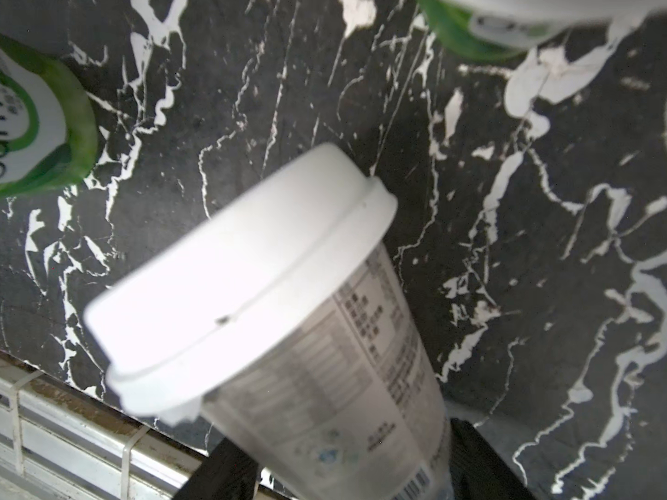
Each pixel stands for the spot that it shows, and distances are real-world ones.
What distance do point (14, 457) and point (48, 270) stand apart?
0.134 metres

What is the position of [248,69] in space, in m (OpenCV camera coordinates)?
(-0.028, -0.056, 0.108)

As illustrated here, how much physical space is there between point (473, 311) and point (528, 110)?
60 millimetres

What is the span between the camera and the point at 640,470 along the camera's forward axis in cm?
9.7

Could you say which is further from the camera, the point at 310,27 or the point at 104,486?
the point at 104,486

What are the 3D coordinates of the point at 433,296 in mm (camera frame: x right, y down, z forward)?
(35, 15, 106)

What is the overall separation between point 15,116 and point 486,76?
14.3 cm

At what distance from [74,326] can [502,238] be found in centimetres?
19.4

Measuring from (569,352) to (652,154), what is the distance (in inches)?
2.33

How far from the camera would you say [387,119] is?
98mm

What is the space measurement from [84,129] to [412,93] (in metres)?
0.121

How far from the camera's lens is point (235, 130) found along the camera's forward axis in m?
0.113

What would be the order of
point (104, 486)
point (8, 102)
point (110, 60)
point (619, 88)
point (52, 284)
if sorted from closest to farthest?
point (619, 88) < point (8, 102) < point (110, 60) < point (52, 284) < point (104, 486)

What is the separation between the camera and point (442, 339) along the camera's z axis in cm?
10.8

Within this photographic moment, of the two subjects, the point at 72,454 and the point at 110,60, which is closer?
the point at 110,60

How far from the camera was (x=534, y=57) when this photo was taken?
0.275 ft

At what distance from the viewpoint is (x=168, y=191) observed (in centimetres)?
12.7

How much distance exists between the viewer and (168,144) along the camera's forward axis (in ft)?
0.400

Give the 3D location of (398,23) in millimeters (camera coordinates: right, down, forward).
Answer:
(20, -62, 92)

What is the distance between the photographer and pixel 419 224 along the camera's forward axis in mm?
102

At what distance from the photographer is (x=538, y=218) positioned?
0.091 m

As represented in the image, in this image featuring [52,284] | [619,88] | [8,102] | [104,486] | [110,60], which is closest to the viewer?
[619,88]

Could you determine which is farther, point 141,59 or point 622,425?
point 141,59
